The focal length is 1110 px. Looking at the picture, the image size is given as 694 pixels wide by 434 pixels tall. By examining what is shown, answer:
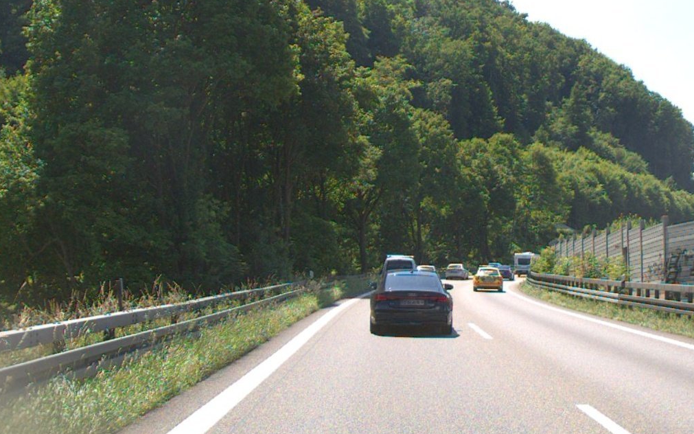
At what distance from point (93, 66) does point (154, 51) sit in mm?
2289

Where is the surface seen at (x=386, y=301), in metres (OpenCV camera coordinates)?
(0.84, 1.73, 23.72)

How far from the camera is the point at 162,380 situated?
12.3 metres

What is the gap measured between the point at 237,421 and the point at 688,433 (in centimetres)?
432

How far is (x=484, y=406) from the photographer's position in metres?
12.0

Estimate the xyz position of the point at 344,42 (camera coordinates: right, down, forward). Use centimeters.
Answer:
(-14, -1000, 6725)

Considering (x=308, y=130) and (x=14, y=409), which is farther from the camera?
(x=308, y=130)

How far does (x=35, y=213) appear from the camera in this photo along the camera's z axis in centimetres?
3947

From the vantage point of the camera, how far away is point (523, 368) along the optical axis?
657 inches

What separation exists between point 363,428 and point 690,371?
804cm

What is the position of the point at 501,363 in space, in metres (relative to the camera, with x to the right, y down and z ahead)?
(2.48, 2.25, 17.63)

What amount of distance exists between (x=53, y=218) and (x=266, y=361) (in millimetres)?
26379

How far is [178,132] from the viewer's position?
150ft

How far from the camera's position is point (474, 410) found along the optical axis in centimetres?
1160

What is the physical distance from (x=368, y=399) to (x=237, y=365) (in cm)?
454

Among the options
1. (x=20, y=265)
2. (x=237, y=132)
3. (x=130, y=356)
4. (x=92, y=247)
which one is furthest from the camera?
(x=237, y=132)

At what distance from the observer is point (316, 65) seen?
2232 inches

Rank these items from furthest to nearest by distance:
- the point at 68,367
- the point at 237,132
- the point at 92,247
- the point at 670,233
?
the point at 237,132 > the point at 92,247 > the point at 670,233 > the point at 68,367

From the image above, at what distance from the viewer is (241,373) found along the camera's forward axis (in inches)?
617

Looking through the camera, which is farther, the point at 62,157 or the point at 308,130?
the point at 308,130

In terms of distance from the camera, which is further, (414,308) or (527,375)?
(414,308)

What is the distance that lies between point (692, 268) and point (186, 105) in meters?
21.3

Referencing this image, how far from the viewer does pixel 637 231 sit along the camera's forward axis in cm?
4358
